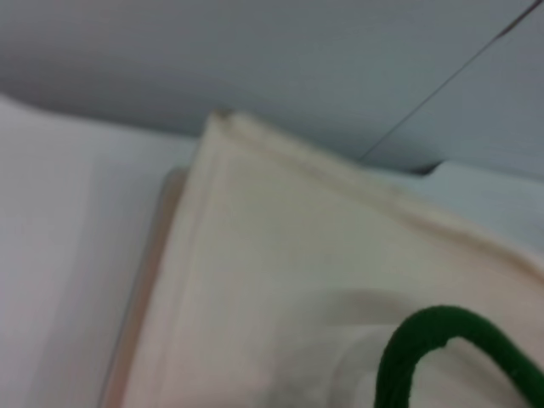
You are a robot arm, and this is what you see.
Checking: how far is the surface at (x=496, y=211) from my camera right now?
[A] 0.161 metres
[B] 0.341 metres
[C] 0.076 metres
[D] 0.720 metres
[D]
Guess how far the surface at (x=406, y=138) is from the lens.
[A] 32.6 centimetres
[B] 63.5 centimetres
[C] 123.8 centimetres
[B]
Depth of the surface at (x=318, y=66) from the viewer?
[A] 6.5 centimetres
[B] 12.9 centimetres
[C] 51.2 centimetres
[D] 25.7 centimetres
[C]
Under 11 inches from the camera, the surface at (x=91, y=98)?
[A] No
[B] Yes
[A]
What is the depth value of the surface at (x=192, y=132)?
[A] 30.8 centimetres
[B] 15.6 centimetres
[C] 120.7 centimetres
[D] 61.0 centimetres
[D]
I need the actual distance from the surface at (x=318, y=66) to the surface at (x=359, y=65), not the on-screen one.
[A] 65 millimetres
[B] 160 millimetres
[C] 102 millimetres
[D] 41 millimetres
[D]
